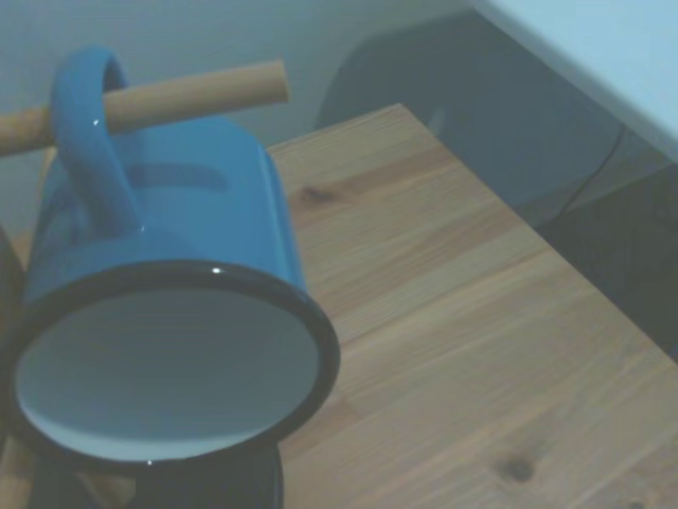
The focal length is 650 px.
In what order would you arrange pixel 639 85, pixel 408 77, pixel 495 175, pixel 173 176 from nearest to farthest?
pixel 173 176, pixel 639 85, pixel 408 77, pixel 495 175

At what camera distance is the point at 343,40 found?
31.35 inches

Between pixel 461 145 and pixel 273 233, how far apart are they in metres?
0.937

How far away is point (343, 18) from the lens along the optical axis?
772mm

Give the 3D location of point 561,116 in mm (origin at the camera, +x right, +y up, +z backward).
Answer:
(398, 252, -1162)

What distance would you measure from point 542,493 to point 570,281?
0.479 ft

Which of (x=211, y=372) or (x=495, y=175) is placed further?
(x=495, y=175)

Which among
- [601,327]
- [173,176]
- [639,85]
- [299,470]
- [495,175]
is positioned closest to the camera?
[173,176]

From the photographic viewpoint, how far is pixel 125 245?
0.524ft

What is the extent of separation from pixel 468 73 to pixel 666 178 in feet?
2.797

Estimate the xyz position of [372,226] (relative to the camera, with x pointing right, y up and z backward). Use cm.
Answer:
(2.4, 2.2, -44.8)

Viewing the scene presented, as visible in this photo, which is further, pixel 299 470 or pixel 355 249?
pixel 355 249

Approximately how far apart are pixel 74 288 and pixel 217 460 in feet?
0.298

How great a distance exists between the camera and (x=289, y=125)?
84.7 centimetres

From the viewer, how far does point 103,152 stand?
148mm

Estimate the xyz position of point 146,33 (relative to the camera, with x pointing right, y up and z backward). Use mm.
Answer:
(-192, 226, -662)

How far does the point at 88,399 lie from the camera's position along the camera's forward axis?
0.194 meters

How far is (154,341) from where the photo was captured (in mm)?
184

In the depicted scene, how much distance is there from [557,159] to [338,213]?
92.9 cm

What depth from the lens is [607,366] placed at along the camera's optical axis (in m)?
0.384

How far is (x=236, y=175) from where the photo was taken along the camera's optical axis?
7.41 inches

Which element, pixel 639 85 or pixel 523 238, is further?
pixel 639 85

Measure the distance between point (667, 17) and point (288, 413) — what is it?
58.0cm
